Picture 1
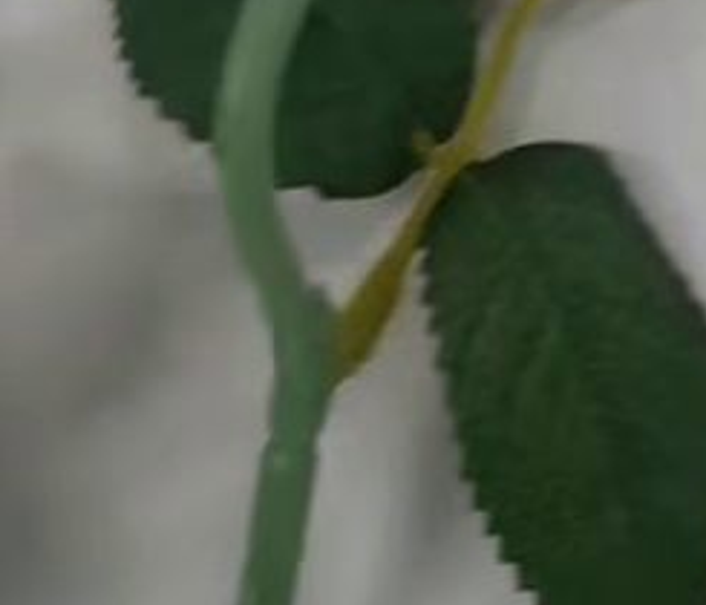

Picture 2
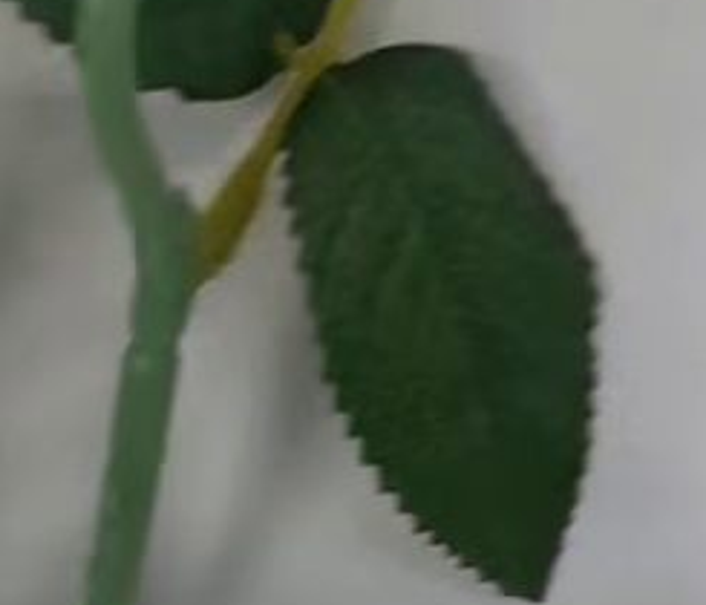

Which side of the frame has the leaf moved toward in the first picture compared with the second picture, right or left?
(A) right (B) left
A
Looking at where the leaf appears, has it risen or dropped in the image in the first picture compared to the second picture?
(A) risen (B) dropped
B
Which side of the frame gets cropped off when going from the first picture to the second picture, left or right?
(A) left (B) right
A
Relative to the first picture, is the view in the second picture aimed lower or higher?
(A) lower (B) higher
A
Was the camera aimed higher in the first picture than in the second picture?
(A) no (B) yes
B
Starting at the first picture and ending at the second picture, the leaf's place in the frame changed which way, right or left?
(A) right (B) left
B
